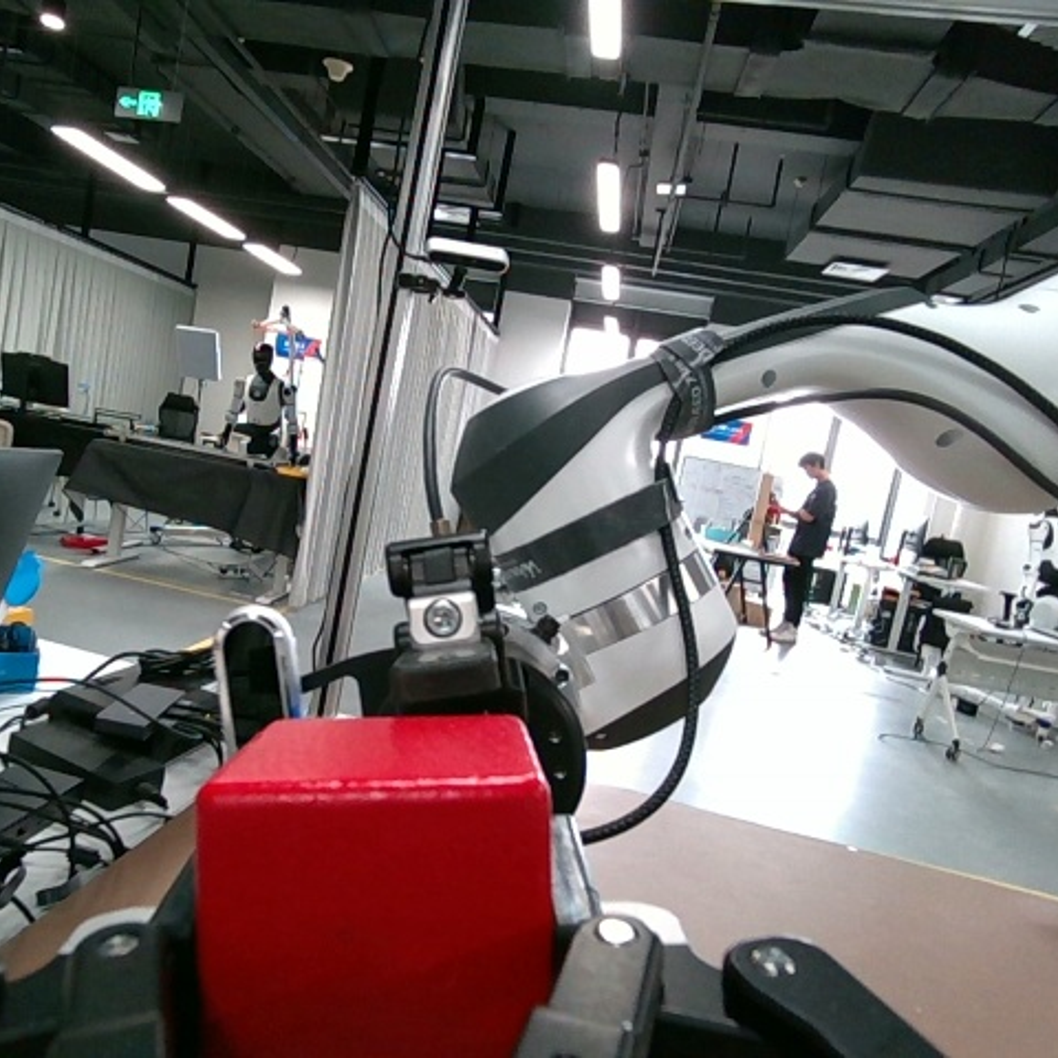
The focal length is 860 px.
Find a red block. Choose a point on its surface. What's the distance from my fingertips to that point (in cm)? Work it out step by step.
Where the fingertips would meet: pixel (394, 861), depth ≈ 16.4 cm
Red block: pixel (375, 902), depth ≈ 11.5 cm
Ahead = object depth - fingertip depth = 11.5 - 16.4 = -4.9 cm
Right of the fingertips ≈ 0.1 cm
Down from the fingertips ≈ -1.3 cm
Total distance = sqrt(ahead^2 + right^2 + down^2) = sqrt((-4.9)^2 + 0.1^2 + (-1.3)^2) = 5.1 cm
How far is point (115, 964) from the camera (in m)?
0.11
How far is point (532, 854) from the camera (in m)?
0.12
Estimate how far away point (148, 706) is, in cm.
112.0
